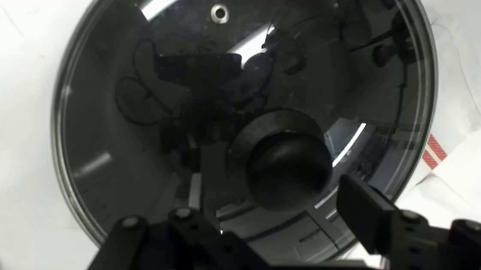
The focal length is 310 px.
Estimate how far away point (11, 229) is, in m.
0.31
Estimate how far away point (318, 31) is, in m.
0.28
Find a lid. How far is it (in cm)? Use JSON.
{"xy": [265, 95], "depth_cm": 29.9}
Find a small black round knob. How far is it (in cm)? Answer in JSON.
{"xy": [290, 168], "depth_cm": 18.0}
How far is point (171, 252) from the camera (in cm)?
11.4
